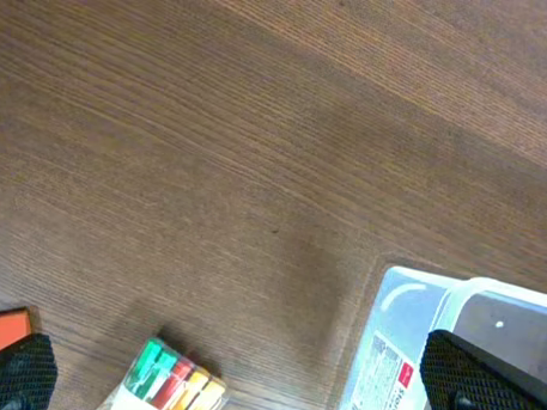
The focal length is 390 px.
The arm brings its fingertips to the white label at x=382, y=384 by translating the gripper 3.5 inches right, 5.0 inches down and 3.9 inches forward.
